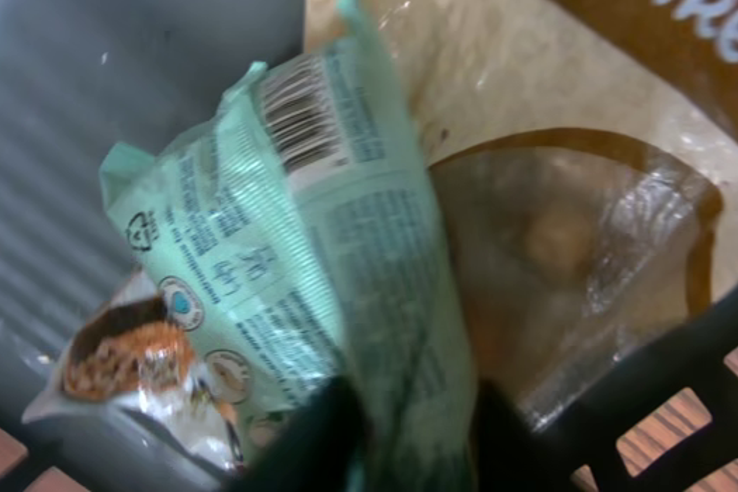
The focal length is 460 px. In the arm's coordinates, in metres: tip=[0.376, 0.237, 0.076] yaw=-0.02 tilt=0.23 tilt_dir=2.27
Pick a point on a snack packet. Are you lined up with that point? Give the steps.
Snack packet: pixel (331, 269)
Going straight down, the gripper lands at: (397, 401)
Gap right in the picture ≈ -0.011 m
Gap up in the picture ≈ 0.032 m
Picture right, in the arm's axes = (cos(yaw), sin(yaw)) = (cos(-0.02), sin(-0.02)) = (1.000, -0.020)
Picture up, in the arm's axes = (-sin(yaw), cos(yaw)) = (0.020, 1.000)
Move = gap right × picture right + gap up × picture up = -0.011 × (1.000, -0.020) + 0.032 × (0.020, 1.000) = (-0.010, 0.032) m
Target = tip + move = (0.376, 0.237) + (-0.010, 0.032) = (0.366, 0.269) m
Distance to move = √((-0.010)² + 0.032²) = 0.034 m
Lined up (within 0.02 m)? 0.034 ≥ 0.02, so no
